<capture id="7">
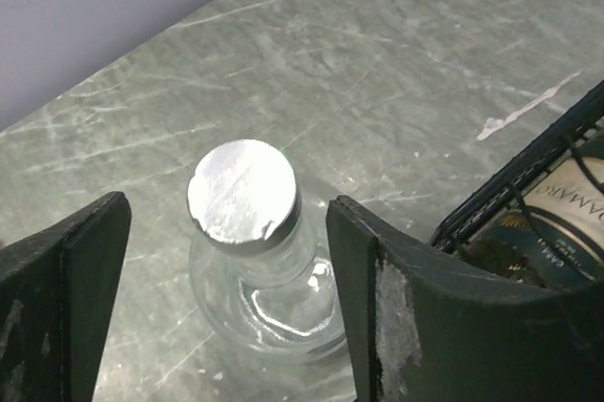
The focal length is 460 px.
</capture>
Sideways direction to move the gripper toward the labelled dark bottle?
right
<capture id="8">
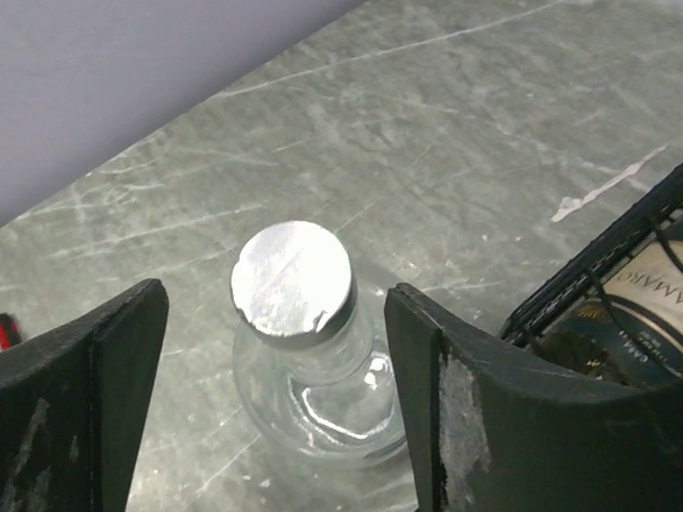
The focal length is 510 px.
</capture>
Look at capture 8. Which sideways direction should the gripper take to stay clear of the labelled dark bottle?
left
